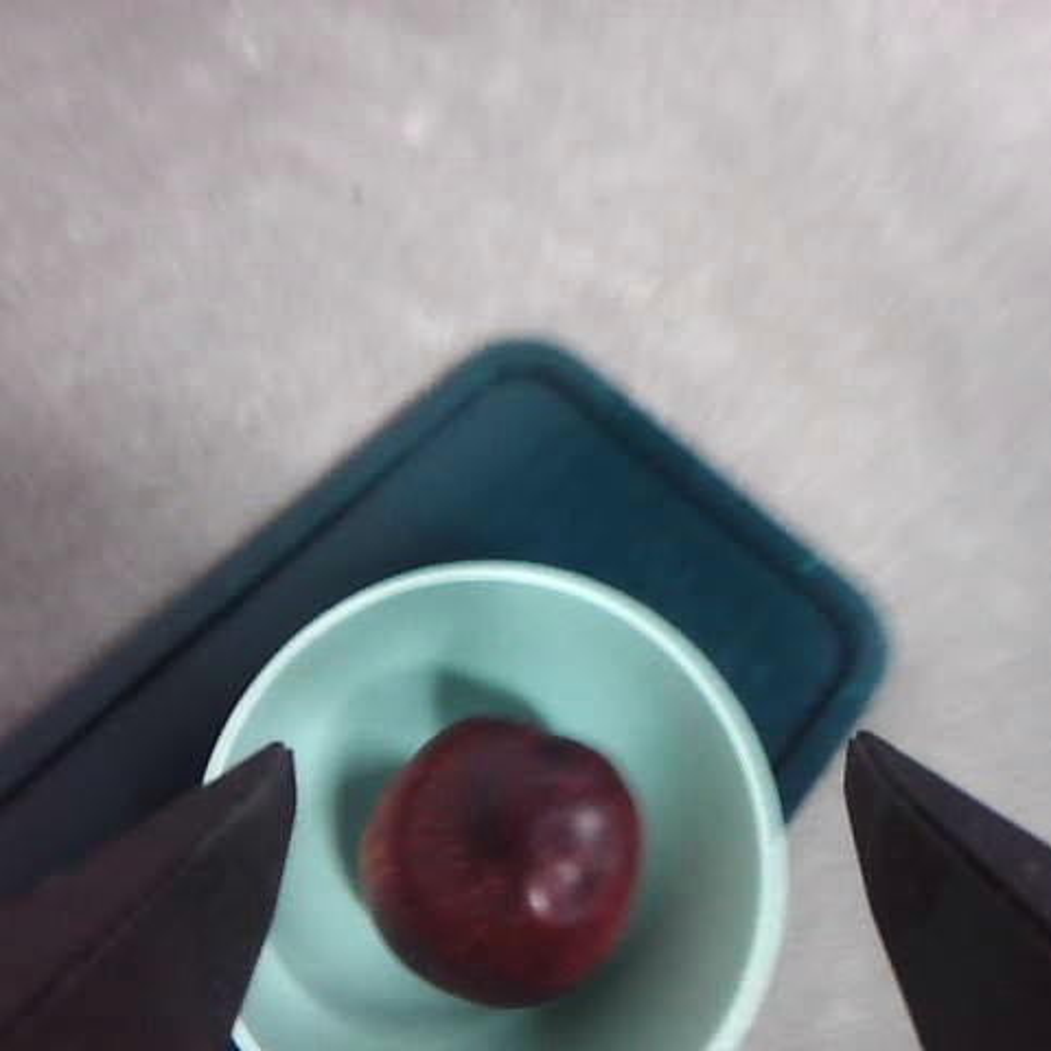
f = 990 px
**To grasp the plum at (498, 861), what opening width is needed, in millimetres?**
I'd say 60 mm.

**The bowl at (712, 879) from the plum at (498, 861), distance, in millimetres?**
That's roughly 55 mm.

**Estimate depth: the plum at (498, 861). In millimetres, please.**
Depth: 205 mm.

